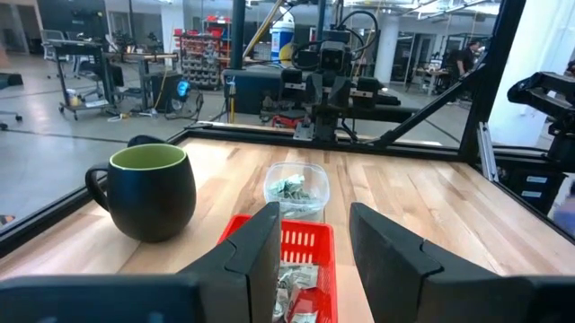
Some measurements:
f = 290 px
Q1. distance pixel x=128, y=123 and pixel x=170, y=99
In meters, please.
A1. 0.589

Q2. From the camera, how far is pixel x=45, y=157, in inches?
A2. 81.7

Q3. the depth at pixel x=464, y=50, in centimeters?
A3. 330.9

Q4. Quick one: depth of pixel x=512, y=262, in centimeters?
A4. 35.4

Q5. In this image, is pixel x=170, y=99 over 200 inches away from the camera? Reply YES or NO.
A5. NO

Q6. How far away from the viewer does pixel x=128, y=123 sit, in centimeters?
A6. 279.1

